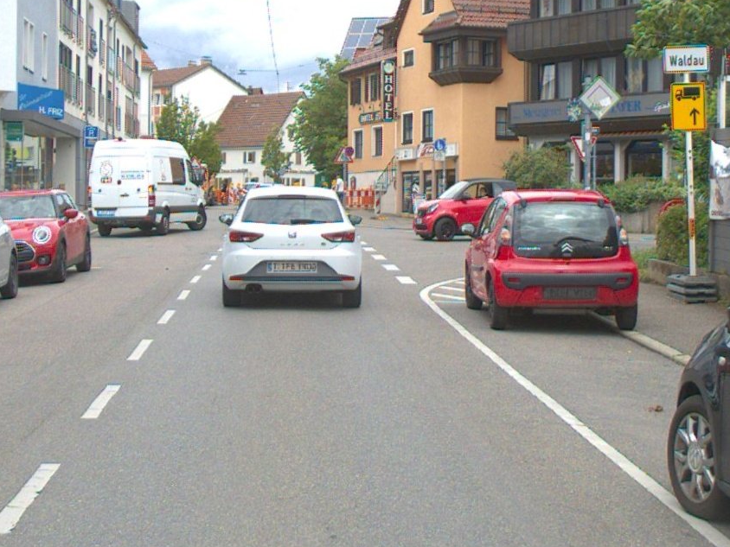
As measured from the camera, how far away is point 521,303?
1508 cm

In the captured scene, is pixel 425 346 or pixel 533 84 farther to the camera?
pixel 533 84

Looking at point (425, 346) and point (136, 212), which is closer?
point (425, 346)

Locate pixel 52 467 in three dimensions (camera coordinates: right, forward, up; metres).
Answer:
(-1.69, 7.57, -1.00)

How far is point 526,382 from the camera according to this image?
11.2m

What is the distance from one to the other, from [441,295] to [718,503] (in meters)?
12.7

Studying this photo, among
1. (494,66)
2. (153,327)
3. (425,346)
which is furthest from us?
(494,66)

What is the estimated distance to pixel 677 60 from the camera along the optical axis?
18.1 metres

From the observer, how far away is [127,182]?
38585 mm

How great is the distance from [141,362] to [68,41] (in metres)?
51.9

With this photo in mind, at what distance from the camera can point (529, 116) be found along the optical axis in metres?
50.6

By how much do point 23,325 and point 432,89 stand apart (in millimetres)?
46050

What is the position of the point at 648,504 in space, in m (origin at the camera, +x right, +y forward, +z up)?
(1.38, 6.97, -1.07)

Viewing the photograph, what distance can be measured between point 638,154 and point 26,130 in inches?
977

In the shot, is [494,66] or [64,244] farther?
[494,66]

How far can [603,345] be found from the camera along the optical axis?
1417cm

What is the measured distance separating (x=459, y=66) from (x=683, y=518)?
51092 mm

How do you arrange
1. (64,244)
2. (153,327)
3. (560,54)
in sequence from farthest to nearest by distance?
(560,54) > (64,244) > (153,327)

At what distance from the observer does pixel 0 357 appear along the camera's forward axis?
12460mm

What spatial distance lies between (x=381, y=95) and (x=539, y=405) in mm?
63892

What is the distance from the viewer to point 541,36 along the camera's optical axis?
50.3 meters

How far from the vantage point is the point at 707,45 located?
18104 mm

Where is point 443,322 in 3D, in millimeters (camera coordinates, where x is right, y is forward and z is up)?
(872, 15688, -518)
